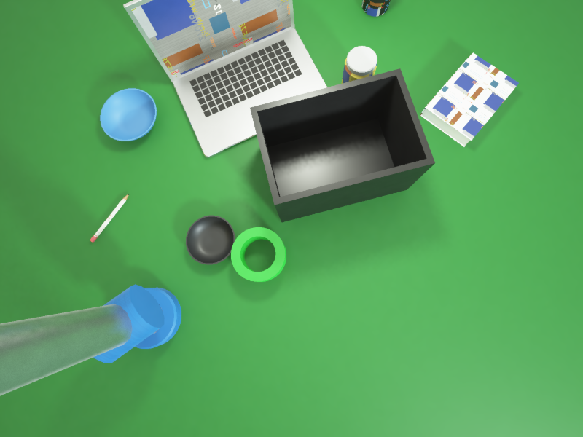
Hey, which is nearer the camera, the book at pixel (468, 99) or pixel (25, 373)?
Pixel (25, 373) is nearer the lens.
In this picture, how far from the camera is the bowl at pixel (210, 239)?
Looks like 29.5 inches.
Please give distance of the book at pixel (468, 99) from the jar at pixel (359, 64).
About 10.7 inches, straight-line.
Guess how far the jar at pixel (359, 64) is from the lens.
The jar at pixel (359, 64) sits about 27.9 inches away.
